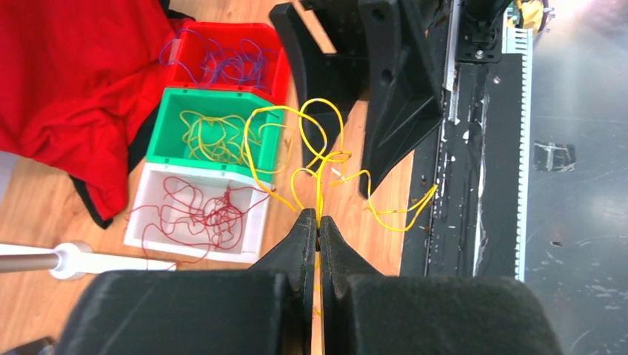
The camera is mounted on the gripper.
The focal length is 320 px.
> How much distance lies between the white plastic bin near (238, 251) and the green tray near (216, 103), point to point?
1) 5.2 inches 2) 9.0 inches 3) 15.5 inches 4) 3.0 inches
2
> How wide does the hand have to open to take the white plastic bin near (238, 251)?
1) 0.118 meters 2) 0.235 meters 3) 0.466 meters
1
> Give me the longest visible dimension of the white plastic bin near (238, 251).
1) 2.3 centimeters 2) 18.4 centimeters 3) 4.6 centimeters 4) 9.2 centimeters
2
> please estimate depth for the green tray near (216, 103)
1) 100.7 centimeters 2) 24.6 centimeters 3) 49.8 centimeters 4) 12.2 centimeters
3
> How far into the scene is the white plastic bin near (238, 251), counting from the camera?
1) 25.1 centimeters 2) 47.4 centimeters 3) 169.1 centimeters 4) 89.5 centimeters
2
